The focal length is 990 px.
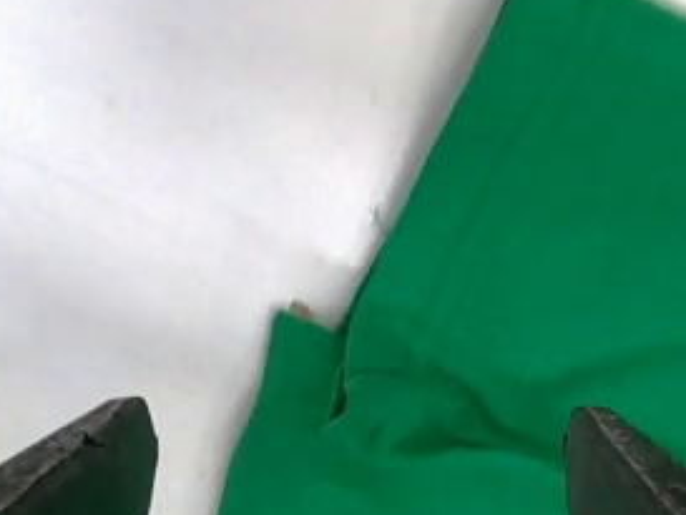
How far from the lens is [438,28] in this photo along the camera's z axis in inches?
9.04

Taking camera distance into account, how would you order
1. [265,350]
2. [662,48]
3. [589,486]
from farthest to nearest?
1. [265,350]
2. [662,48]
3. [589,486]

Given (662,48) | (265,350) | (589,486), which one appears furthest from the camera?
(265,350)

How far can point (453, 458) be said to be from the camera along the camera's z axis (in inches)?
10.03

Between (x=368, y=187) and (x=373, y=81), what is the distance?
0.082 feet

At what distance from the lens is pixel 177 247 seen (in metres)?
0.249

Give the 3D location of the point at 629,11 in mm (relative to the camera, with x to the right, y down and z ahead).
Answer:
(65, -55, 222)

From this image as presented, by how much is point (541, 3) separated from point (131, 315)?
0.126 metres

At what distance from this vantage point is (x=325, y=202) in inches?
9.55

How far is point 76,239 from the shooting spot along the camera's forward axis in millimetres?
251

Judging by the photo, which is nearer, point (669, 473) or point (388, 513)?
point (669, 473)

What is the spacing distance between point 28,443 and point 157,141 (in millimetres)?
91

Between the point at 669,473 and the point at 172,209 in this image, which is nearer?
the point at 669,473

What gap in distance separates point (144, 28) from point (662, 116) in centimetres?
12.2

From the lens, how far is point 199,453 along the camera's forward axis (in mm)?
264

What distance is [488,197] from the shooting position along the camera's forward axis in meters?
0.236

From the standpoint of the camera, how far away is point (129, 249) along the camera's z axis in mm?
250

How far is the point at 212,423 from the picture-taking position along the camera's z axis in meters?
0.261

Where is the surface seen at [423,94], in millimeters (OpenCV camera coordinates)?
(19, -38, 234)

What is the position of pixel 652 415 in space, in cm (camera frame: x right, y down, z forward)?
(8.0, 4.1, 24.9)

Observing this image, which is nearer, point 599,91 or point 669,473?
point 669,473

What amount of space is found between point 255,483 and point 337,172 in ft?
0.281
